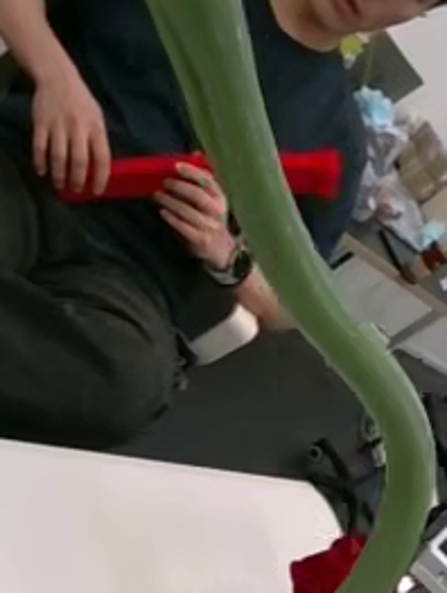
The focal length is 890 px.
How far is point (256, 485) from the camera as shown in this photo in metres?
0.954

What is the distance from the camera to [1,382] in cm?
82.8

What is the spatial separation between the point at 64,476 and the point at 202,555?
165 mm

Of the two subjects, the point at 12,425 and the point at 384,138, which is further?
the point at 384,138

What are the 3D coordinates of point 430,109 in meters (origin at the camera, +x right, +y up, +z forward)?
(0.722, 0.653, 3.088)

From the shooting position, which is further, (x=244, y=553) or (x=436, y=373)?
(x=436, y=373)

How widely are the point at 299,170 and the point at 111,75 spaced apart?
0.891 ft

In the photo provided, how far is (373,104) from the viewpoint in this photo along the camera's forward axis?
2.369 metres

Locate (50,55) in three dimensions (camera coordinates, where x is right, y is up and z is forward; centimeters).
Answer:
(-19.8, 27.9, 107.1)

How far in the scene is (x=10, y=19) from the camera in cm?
108.7

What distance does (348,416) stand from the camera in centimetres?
356.1

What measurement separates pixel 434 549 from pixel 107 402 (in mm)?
421

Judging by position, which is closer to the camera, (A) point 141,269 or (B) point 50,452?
(B) point 50,452

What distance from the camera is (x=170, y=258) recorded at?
1.201m

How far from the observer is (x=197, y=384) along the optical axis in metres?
2.712

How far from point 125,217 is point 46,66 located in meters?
0.212

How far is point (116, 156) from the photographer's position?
1173 millimetres
